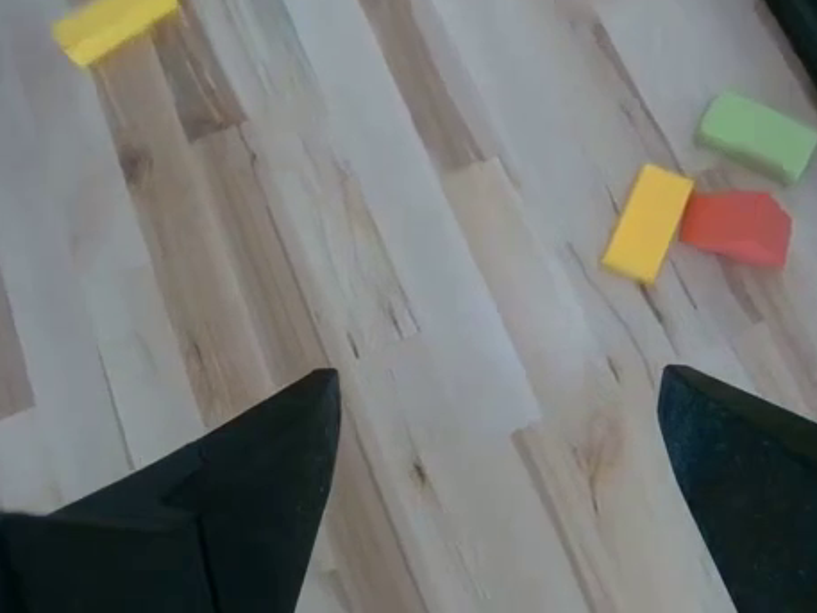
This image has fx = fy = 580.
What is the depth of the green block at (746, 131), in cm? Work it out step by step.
Physical span ≈ 6.2 cm
Edge pixels: (705, 113), (809, 160)
Span in pixels = √((809 − 705)² + (160 − 113)²) = 114 px
Depth = focal length × physical span / span in pixels = 580 × 6.2 / 114 = 31.5 cm
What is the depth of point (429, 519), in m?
0.305
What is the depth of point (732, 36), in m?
0.348
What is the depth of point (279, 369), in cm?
32.5
